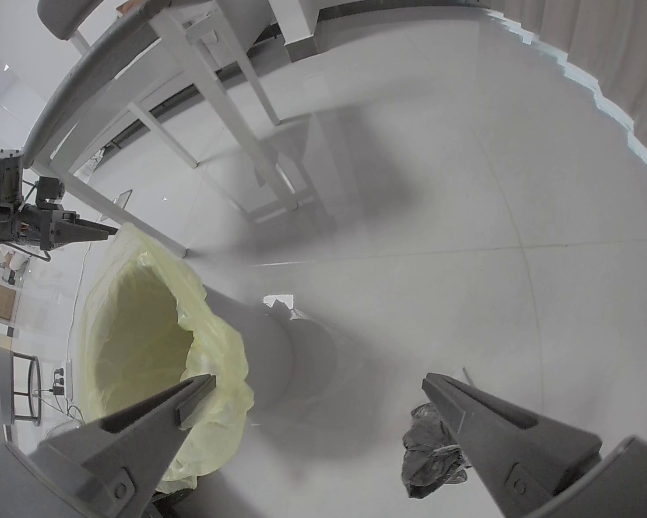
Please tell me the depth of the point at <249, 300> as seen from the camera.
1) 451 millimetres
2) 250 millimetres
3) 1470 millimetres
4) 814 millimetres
1) 451 millimetres

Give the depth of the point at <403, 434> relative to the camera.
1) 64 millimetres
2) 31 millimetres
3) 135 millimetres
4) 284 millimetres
4) 284 millimetres

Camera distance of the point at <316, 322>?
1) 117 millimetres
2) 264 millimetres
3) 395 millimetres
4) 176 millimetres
3) 395 millimetres

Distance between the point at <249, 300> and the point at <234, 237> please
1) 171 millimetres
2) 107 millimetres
1) 171 millimetres

